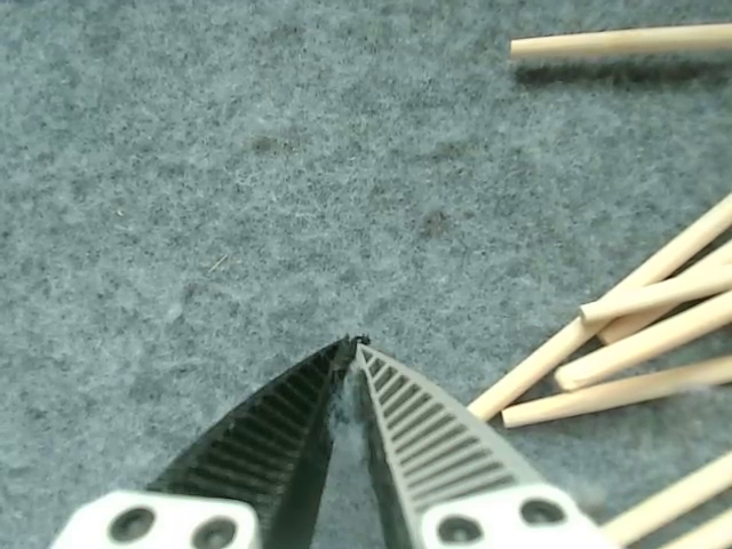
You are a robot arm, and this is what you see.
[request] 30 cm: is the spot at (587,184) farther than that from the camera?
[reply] no
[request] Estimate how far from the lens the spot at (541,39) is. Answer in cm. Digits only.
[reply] 12.7
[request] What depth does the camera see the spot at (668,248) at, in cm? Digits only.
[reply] 12.1
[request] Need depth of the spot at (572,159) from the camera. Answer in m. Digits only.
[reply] 0.128
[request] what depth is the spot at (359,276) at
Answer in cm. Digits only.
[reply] 13.3
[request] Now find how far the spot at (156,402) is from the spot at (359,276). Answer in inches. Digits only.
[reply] 2.5
